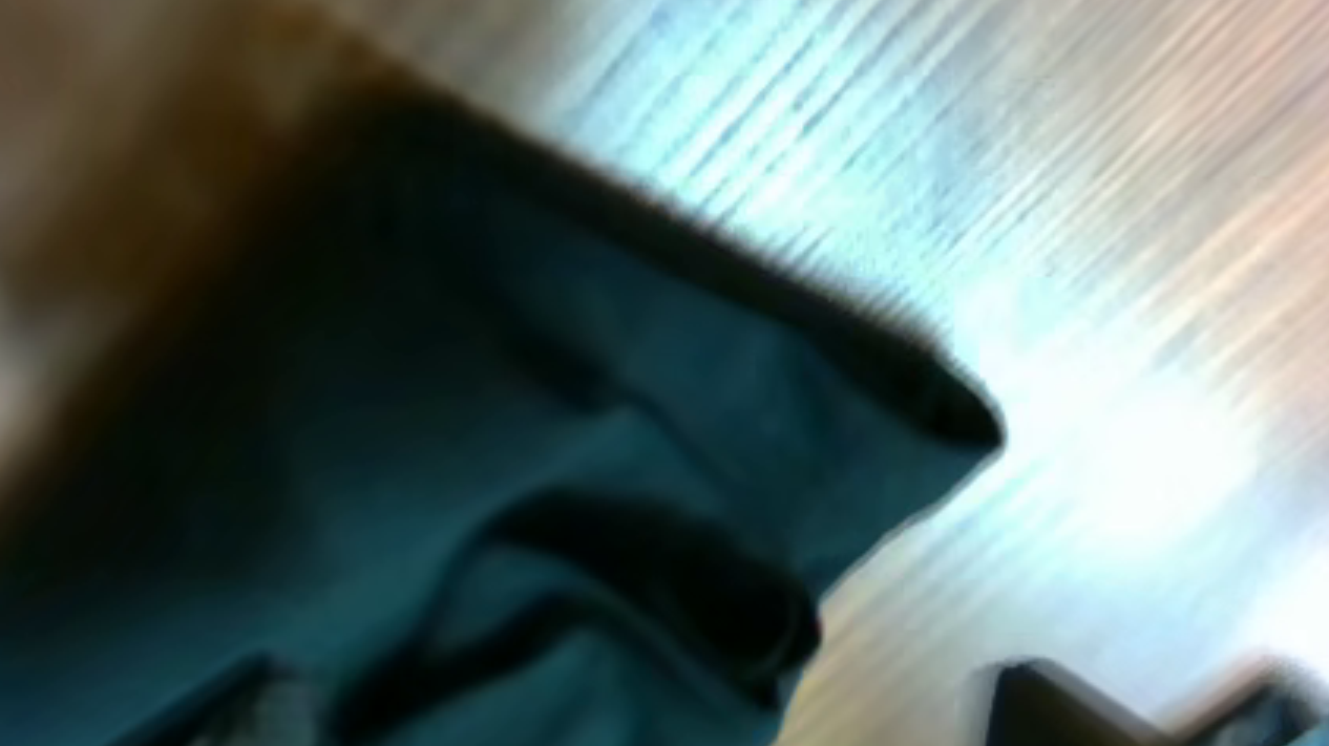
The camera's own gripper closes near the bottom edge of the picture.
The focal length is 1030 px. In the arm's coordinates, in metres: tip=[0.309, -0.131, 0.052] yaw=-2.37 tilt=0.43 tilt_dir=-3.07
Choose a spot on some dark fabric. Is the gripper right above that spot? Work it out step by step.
Dark fabric: pixel (508, 461)
Spot straight below the gripper: (510, 356)
Error right in the image ≈ -0.003 m
Error up in the image ≈ -0.016 m
Image right, in the arm's axes = (cos(yaw), sin(yaw)) = (cos(-2.37), sin(-2.37)) = (-0.717, -0.697)
Image up, in the arm's axes = (-sin(yaw), cos(yaw)) = (0.697, -0.717)
Move = error right · image right + error up · image up = -0.003 · (-0.717, -0.697) + (-0.016) · (0.697, -0.717) = (-0.009, 0.014) m
Goal = tip + move = (0.309, -0.131) + (-0.009, 0.014) = (0.300, -0.117) m
Distance to move = √((-0.009)² + 0.014²) = 0.017 m
Lined up (within 0.02 m)? 0.017 < 0.02, so yes
